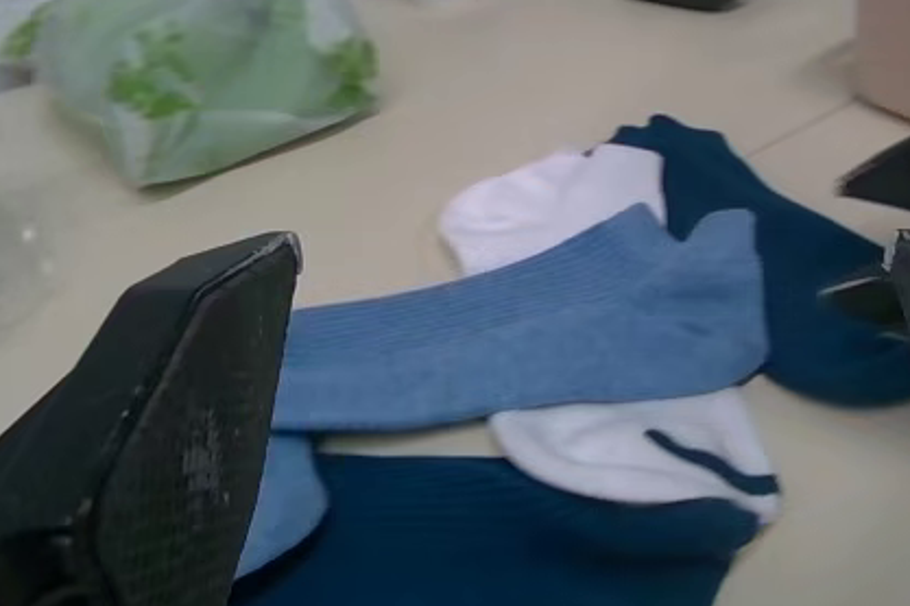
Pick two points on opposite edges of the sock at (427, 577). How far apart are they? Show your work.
Physical size ≈ 12.7 cm
Edges: (249, 577), (721, 577)
Apparent size = 721 - 249 = 472 px
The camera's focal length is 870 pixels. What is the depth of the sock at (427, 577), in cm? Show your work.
Depth = focal length · physical size / apparent size = 870 · 12.7 / 472 = 23.4 cm
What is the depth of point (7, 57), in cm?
57.0
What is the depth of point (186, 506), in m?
0.069
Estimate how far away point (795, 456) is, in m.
0.266
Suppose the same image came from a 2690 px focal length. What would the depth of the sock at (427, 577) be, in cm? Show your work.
Depth = focal length · physical size / apparent size = 2690 · 12.7 / 472 = 72.4 cm
